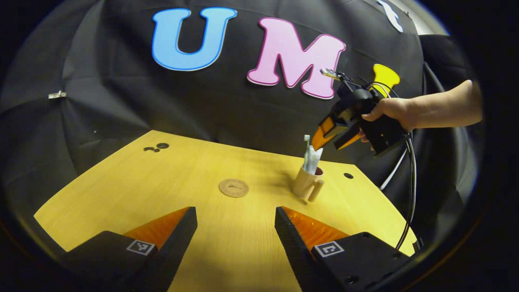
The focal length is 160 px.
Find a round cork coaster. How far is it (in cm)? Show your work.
Position in the image: (233, 187)
Edges: (218, 188), (249, 188)
Size in pixels = 249 − 218 = 31 px
True size ≈ 9.0 cm
Depth = focal length × true size ÷ size in pixels = 160 × 9.0 ÷ 31 = 46.5 cm
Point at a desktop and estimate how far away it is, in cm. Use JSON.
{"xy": [197, 170], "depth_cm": 51.6}
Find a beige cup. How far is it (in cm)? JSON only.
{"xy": [306, 183], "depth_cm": 42.9}
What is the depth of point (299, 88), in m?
0.573
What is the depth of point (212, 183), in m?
0.464
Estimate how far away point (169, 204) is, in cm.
34.5
